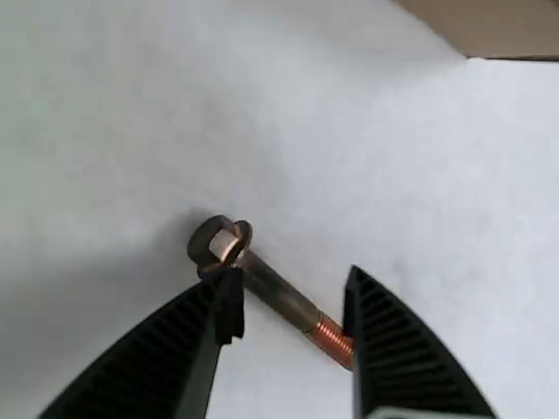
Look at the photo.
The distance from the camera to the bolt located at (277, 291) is 149 mm.
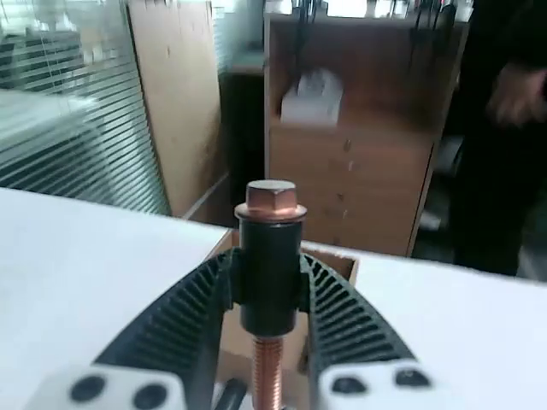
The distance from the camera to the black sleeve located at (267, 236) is 119 mm.
